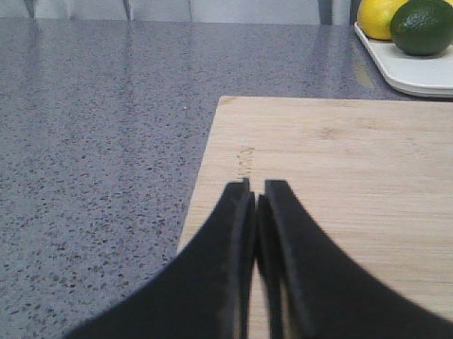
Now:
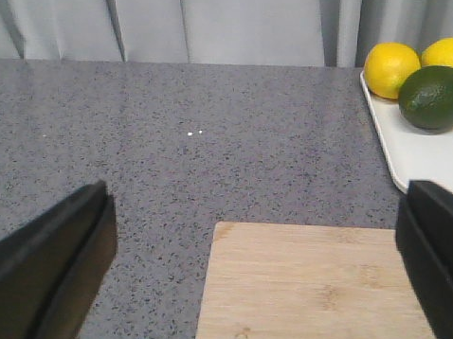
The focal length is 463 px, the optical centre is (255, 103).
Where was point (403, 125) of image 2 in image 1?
[397, 55]
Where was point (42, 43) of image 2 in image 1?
[52, 3]
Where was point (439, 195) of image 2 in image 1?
on the gripper
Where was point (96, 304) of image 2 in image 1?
[108, 149]
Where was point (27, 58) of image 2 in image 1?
[37, 17]
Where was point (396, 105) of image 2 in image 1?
[391, 43]
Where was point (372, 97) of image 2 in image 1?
[368, 39]
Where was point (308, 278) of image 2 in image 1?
[308, 124]
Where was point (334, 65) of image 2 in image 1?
[329, 24]
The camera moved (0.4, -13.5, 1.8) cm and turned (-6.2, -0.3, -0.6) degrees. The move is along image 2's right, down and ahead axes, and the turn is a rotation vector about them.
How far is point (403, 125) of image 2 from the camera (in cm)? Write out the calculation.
Match in image 1: (397, 55)
Lens distortion: small
With the camera's turn undone = (397, 55) rotated by (6.2, 0.3, 0.6) degrees = (403, 5)
Shift in y = 5 - 125 = -120 px
Pixels from centre = 5 - 103 = -98 px
Depth = (focal length * move down - pixels from centre * move ahead) / shift = (463 * (-13.5) - (-98) * 1.8) / (-120) = (-6250.5 - (-176.4)) / (-120) = -6074.1 / (-120) = 50.6 cm
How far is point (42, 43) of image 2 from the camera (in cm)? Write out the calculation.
Match in image 1: (52, 3)
Lens distortion: small
With the camera's turn undone = (52, 3) rotated by (6.2, 0.3, 0.6) degrees = (50, -53)
Shift in y = -53 - 43 = -96 px
Pixels from centre = -53 - 103 = -156 px
Depth = (focal length * move down - pixels from centre * move ahead) / shift = (463 * (-13.5) - (-156) * 1.8) / (-96) = (-6250.5 - (-280.8)) / (-96) = -5969.7 / (-96) = 62.2 cm
